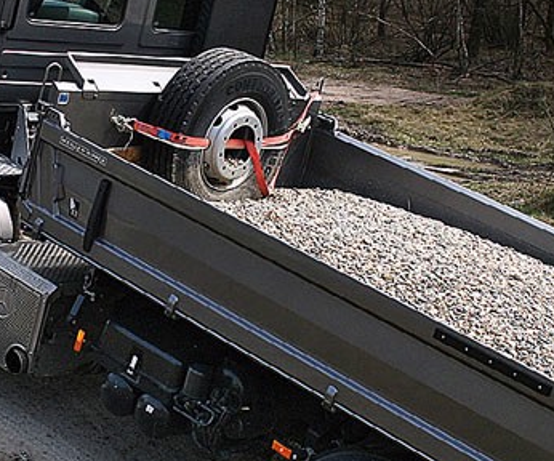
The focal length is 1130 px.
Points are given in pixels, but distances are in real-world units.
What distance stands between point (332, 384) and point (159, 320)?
4.25 ft

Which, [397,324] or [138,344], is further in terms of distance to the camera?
[138,344]

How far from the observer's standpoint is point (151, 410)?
5679mm

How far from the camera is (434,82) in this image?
2985cm

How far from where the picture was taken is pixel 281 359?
492 cm

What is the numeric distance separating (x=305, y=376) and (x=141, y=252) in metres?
1.16

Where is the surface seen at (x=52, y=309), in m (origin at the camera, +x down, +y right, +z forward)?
(0.41, -1.15, 5.94)

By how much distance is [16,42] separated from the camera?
646cm

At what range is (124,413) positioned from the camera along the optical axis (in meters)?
5.90

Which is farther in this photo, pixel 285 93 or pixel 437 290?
pixel 285 93

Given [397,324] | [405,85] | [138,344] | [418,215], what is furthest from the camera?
[405,85]

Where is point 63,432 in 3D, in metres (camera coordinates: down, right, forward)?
(1.18, -1.24, 6.73)

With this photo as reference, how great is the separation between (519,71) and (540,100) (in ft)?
19.6

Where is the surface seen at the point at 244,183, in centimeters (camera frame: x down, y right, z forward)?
(-27, -18, 651)

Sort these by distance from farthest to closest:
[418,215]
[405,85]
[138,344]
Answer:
[405,85], [418,215], [138,344]

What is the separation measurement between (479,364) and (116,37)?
11.7 ft

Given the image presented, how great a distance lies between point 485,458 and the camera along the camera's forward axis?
169 inches

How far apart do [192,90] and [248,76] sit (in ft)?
1.14

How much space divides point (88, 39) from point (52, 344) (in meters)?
1.91

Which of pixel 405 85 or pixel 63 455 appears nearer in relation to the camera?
pixel 63 455

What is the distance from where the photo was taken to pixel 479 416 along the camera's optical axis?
4310 mm

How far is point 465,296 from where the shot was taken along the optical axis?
5.24 m

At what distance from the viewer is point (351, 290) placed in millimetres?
4606
